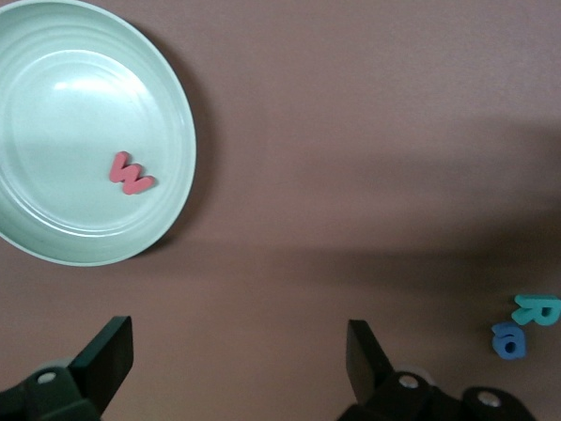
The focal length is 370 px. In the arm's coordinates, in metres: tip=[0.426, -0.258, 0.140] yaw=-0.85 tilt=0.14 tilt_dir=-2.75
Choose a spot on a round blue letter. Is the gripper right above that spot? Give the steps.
Round blue letter: pixel (509, 340)
Spot straight below the gripper: (258, 234)
Gap right in the picture ≈ 0.218 m
Gap up in the picture ≈ -0.097 m
Picture right, in the arm's axes = (cos(yaw), sin(yaw)) = (cos(-0.85), sin(-0.85)) = (0.660, -0.751)
Picture up, in the arm's axes = (-sin(yaw), cos(yaw)) = (0.751, 0.660)
Move = gap right × picture right + gap up × picture up = 0.218 × (0.660, -0.751) + (-0.097) × (0.751, 0.660) = (0.071, -0.228) m
New position = tip + move = (0.426, -0.258) + (0.071, -0.228) = (0.497, -0.486) m
Length of the move = √(0.071² + (-0.228)²) = 0.239 m
Lined up (within 0.02 m)? 0.239 ≥ 0.02, so no
